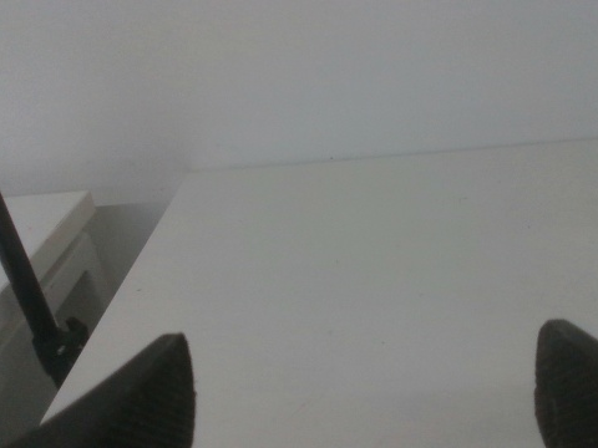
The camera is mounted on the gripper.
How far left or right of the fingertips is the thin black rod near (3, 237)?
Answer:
Maybe 0.265 m to the left.
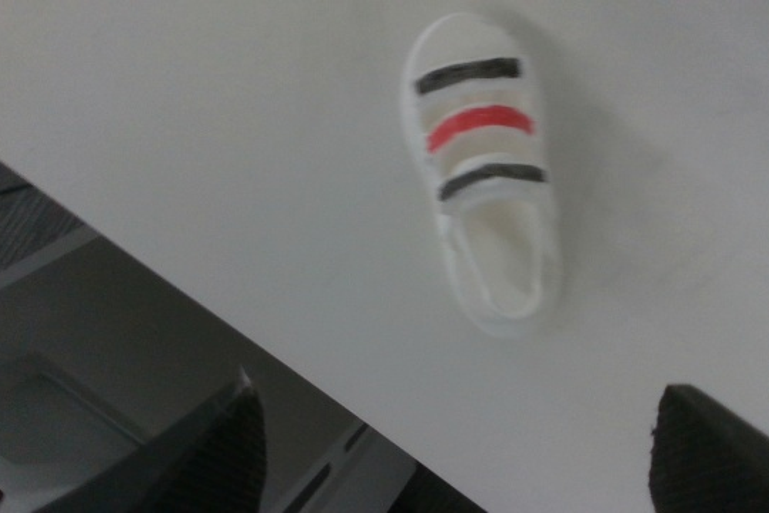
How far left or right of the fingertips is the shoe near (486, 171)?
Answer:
Maybe 0.016 m to the right.
